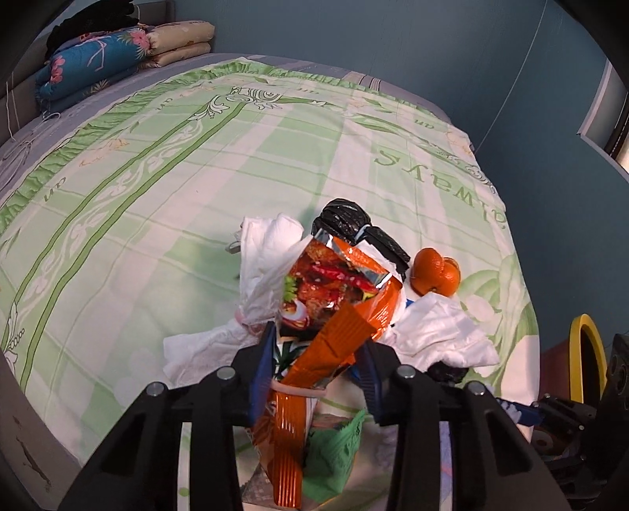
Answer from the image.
farther object (the spot at pixel (454, 139) | the spot at pixel (238, 464)): spot at pixel (454, 139)
farther one between the spot at pixel (354, 106) and the orange snack wrapper @ (346, 314): spot at pixel (354, 106)
farther target (the spot at pixel (357, 470), the spot at pixel (480, 405)): spot at pixel (357, 470)
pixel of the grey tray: Can't see any grey tray.
